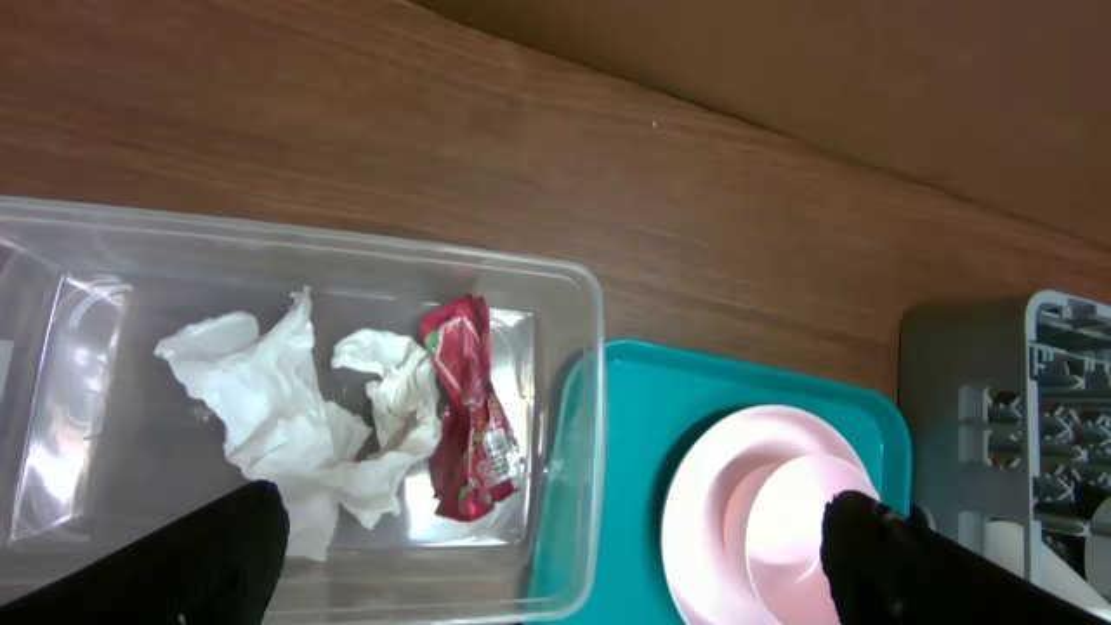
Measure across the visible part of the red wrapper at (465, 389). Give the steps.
Actual size ≈ 13.1 cm
Endpoints: (454, 302), (481, 516)
Size in pixels = sqrt((481 - 454)^2 + (516 - 302)^2) = 216 px
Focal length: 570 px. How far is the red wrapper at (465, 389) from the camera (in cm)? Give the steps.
Distance = focal length * actual size / size in pixels = 570 * 13.1 / 216 = 34.6 cm
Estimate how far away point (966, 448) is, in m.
0.429
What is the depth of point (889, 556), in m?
0.078
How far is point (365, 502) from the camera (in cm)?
32.3
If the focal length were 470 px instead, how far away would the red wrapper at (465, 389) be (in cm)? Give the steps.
Distance = focal length * actual size / size in pixels = 470 * 13.1 / 216 = 28.5 cm
